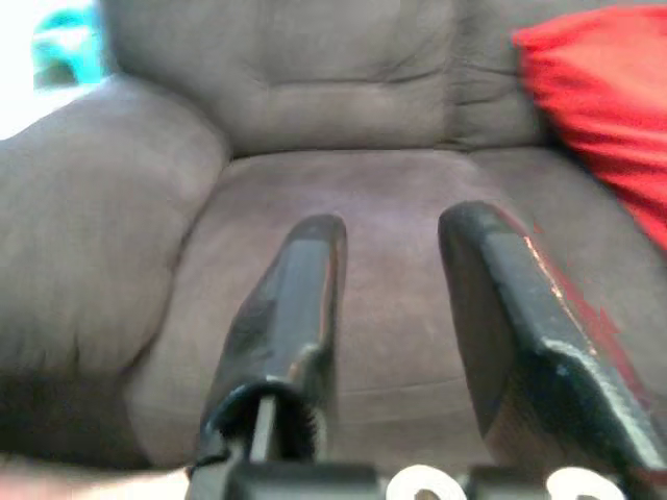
Q: The seat cushion at (354, 219) — depth? Give it in cm. Format: JSON
A: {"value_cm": 55.8}
Q: Estimate the distance from the camera to point (51, 245). Give it in cm. Format: JSON
A: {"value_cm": 36.9}
Q: What's the z-distance of point (150, 159) from the camera? Give it in cm. Format: JSON
A: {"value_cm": 55.1}
Q: How much distance separates the camera from point (337, 141)? Give it in cm. Format: JSON
A: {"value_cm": 82.0}
Q: Which is nearer to the camera, would you say: point (320, 477) or point (99, 478)? Format: JSON
A: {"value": "point (320, 477)"}
Q: Find out if point (230, 341) is farther than 3.2 cm from the camera
Format: JSON
A: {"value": true}
Q: Is point (201, 375) less than 100 cm from the camera? Format: JSON
A: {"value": true}
Q: Determine the distance from point (51, 245) to point (150, 159). Give it in cm. Format: JSON
A: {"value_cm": 21.4}
